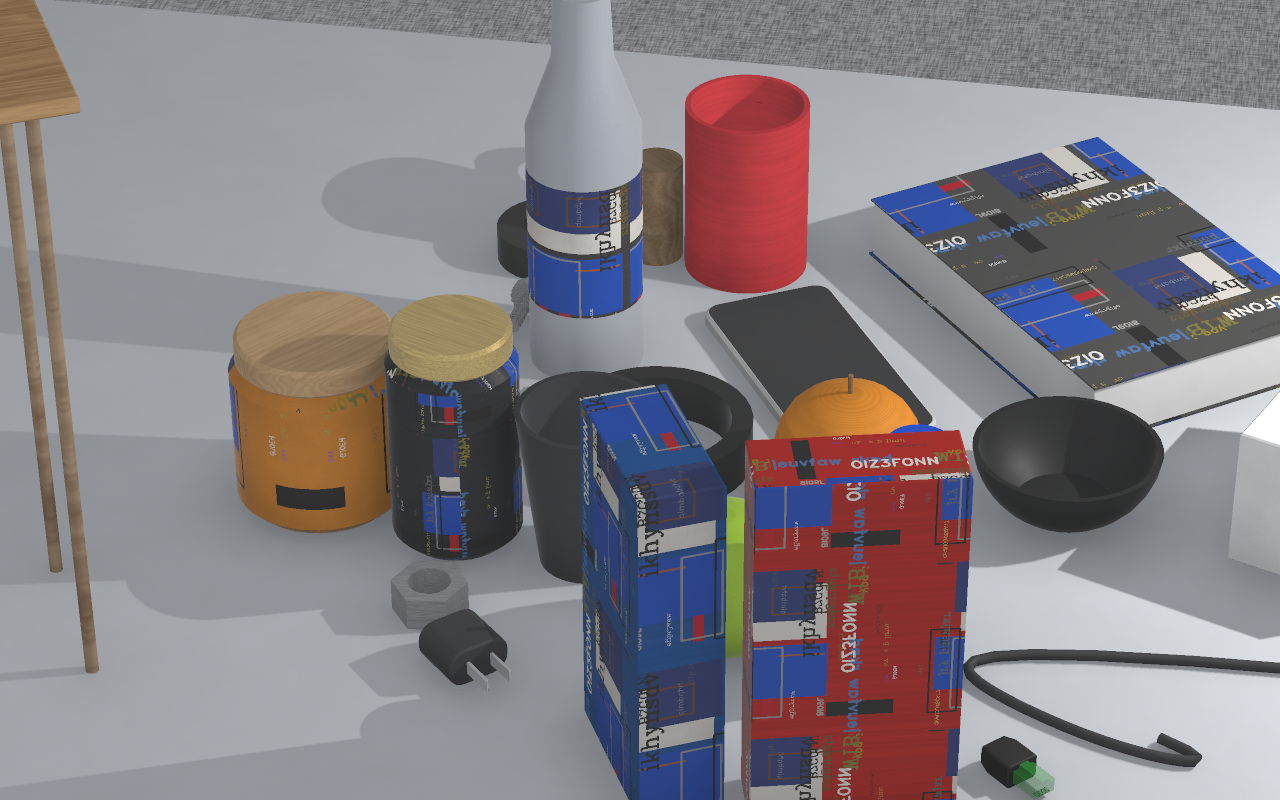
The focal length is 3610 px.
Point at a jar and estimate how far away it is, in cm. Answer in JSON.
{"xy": [453, 427], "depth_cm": 170.8}
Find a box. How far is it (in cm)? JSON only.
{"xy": [854, 616], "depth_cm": 152.5}
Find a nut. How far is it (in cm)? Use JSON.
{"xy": [428, 592], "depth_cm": 173.1}
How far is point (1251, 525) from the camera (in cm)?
173.8
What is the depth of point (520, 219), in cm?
199.8
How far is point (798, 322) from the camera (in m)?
1.93
